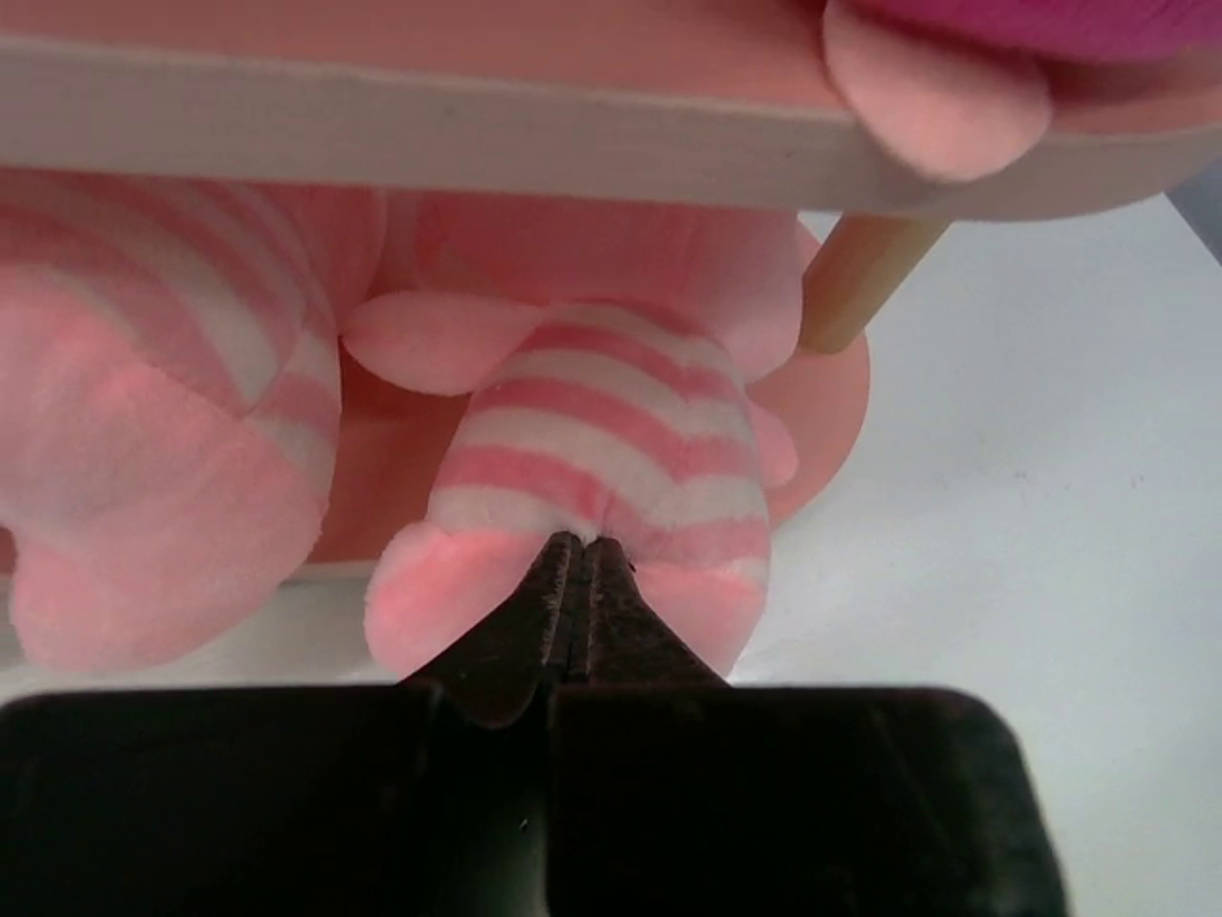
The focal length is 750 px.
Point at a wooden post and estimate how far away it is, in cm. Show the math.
Position in the image: (867, 256)
Edge pixels: (826, 242), (890, 295)
Apparent size = sqrt((890 - 826)^2 + (295 - 242)^2) = 83 px
Actual size ≈ 2.9 cm
Distance from the camera = focal length * actual size / apparent size = 750 * 2.9 / 83 = 26.2 cm
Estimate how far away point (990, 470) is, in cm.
31.2
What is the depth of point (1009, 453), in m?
0.318
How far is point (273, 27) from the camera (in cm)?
7.4
